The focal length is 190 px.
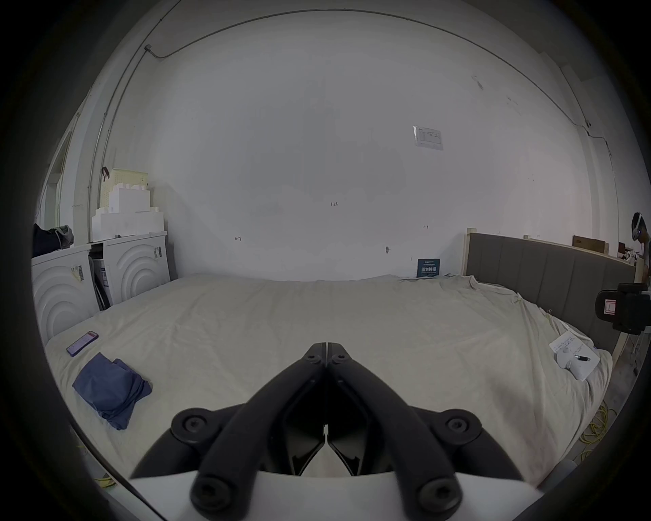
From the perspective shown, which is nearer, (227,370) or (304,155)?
(227,370)

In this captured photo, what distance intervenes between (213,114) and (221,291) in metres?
1.33

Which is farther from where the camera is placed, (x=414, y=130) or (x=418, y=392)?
(x=414, y=130)

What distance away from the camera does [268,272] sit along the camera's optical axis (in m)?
1.24

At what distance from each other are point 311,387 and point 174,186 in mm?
1739

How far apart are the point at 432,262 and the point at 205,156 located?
1.80 meters

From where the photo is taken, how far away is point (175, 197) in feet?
3.80

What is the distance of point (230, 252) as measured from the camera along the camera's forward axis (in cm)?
122.5

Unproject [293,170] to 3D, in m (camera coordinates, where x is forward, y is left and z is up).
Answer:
(1.118, 0.205, 0.572)

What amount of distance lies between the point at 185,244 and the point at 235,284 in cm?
65.0

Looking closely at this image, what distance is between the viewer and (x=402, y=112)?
100.6cm

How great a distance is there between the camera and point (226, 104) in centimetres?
100.9

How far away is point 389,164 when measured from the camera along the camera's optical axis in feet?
3.58

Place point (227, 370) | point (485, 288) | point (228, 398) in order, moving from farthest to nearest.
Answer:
1. point (485, 288)
2. point (227, 370)
3. point (228, 398)

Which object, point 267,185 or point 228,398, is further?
point 267,185

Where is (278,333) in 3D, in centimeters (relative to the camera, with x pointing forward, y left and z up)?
(55.5, 14.7, -22.3)

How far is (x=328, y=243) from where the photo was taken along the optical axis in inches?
47.09

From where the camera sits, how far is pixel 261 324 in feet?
1.97

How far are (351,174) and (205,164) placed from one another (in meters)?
1.06

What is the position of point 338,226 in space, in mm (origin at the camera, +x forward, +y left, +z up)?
(1176, -79, 214)

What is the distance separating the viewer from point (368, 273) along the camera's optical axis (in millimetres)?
1222

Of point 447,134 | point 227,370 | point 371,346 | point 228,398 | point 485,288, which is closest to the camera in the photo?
point 228,398

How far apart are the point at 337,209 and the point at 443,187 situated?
764mm
